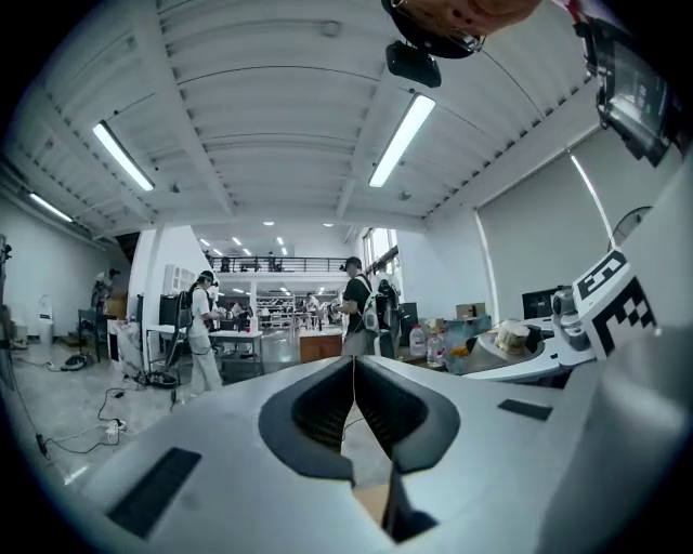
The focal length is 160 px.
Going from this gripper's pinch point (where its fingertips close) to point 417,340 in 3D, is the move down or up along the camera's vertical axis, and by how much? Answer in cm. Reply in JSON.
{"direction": "down", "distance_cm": 101.0}

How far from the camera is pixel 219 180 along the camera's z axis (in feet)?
5.510

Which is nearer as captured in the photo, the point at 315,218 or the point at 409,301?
the point at 315,218

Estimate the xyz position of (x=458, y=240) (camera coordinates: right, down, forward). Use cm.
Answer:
(185.8, -59.4, 243.5)

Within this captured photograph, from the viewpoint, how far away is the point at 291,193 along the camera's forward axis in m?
2.257

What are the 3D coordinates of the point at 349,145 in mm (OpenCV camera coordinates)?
(6, -1457, 1542)

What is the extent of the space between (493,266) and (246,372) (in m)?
3.896

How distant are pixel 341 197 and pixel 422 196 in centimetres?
135.7

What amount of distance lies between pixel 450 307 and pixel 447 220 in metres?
1.588

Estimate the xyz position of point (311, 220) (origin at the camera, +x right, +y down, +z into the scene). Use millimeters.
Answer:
(-622, -930, 2612)

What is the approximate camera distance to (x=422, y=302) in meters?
3.394

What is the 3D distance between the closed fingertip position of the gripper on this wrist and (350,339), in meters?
1.490

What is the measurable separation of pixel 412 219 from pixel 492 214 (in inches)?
58.70

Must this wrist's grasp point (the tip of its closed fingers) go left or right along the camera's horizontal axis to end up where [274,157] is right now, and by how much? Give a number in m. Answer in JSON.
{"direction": "left", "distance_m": 0.884}

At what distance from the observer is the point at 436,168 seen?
1.820 m

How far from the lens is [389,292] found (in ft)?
7.427

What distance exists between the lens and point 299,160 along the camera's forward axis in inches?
66.71

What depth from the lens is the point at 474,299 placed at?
2143mm

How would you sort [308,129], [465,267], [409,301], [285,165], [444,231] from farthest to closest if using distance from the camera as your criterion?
[409,301] > [444,231] > [465,267] > [285,165] > [308,129]

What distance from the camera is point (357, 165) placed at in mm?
1750

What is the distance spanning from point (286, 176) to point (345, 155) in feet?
2.786

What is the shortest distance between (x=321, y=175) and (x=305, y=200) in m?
0.633

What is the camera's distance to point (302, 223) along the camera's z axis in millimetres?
2674

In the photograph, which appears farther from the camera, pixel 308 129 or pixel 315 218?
pixel 315 218

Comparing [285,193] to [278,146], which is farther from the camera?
[285,193]

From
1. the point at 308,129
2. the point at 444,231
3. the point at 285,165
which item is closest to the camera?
the point at 308,129

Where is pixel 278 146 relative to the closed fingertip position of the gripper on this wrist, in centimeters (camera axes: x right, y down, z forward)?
(-78.1, -148.8, 134.2)
